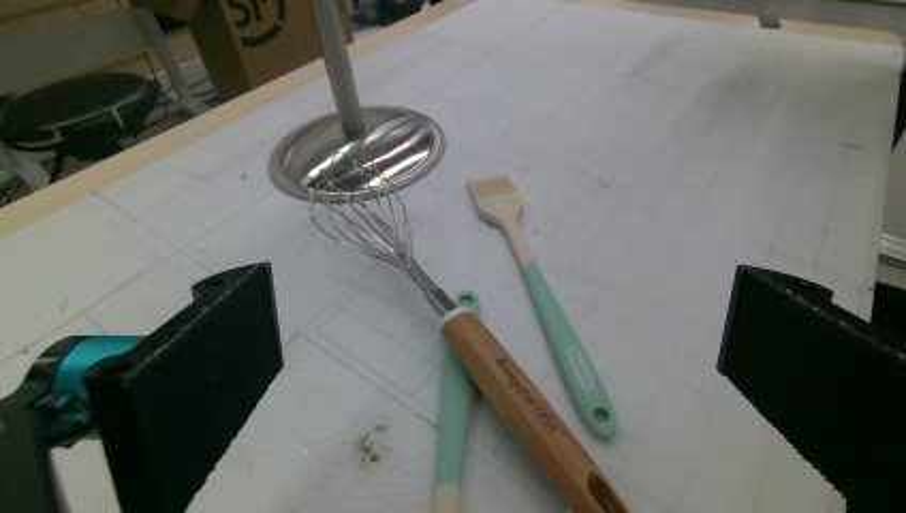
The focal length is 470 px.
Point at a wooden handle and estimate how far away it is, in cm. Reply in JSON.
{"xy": [511, 392], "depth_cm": 19.8}
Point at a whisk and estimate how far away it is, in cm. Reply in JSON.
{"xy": [364, 221], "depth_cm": 32.5}
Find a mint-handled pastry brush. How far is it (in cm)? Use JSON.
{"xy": [494, 195], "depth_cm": 32.8}
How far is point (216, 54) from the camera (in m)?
1.589
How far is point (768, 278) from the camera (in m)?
0.084
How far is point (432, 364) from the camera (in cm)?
23.7
